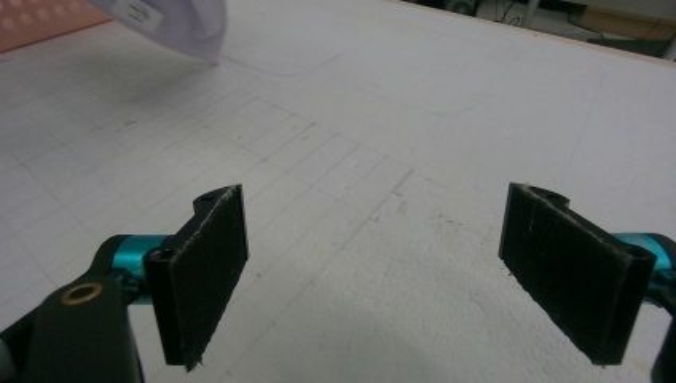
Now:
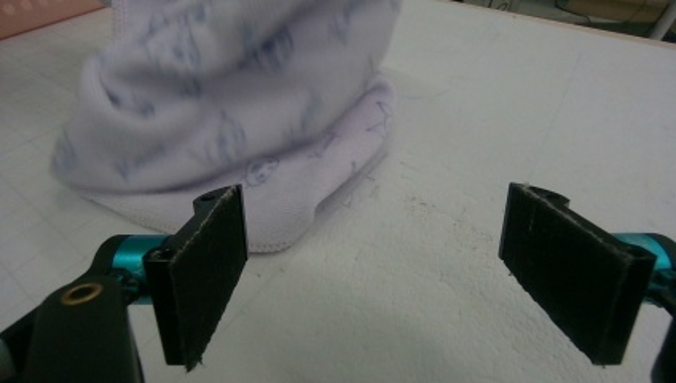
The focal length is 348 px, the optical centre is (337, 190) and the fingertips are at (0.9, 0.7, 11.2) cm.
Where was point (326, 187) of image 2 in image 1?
[351, 201]
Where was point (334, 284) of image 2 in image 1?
[364, 299]
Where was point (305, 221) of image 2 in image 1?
[334, 234]
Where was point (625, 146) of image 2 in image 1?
[651, 169]
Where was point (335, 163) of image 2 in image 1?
[363, 178]
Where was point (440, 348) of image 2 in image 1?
[471, 368]
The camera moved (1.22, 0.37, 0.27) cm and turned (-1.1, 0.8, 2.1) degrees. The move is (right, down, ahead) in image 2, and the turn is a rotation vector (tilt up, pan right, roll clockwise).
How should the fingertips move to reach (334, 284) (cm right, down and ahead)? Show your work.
Same point in image 1: (364, 299)
Lens distortion: small
Corrected for the turn = (364, 299) rotated by (1.1, -0.8, -2.1) degrees = (363, 291)
Shift in x = 363 − 334 = 29 px
Pixels from centre = 363 − 337 = 26 px
Depth = (focal length × move right − pixels from centre × move ahead) / shift = (348 × 1.22 − 26 × 0.27) / 29 = (424.56 − 7.02) / 29 = 417.54 / 29 = 14.4 cm
Right of the camera = (x − centre x) × depth / focal length = (334 − 337) × 14.4 / 348 = -0.1 cm
Down from the camera = (y − centre y) × depth / focal length = (284 − 190) × 14.4 / 348 = 3.9 cm
From the fingertips = (right, down, depth) − fingertips = (-0.1, 3.9, 14.4) − (0.9, 0.7, 11.2) = (-1.0, 3.2, 3.2) cm
Between the fingers? no
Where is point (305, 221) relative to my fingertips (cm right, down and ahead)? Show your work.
Same point in image 1: (334, 234)
Lens distortion: small
Corrected for the turn = (334, 234) rotated by (1.1, -0.8, -2.1) degrees = (331, 227)
Shift in x = 331 − 305 = 26 px
Pixels from centre = 331 − 337 = -6 px
Depth = (focal length × move right − pixels from centre × move ahead) / shift = (348 × 1.22 − (-6) × 0.27) / 26 = (424.56 − (-1.62)) / 26 = 426.18 / 26 = 16.4 cm
Right of the camera = (x − centre x) × depth / focal length = (305 − 337) × 16.4 / 348 = -1.5 cm
Down from the camera = (y − centre y) × depth / focal length = (221 − 190) × 16.4 / 348 = 1.5 cm
From the fingertips = (right, down, depth) − fingertips = (-1.5, 1.5, 16.4) − (0.9, 0.7, 11.2) = (-2.4, 0.8, 5.2) cm
Between the fingers? no
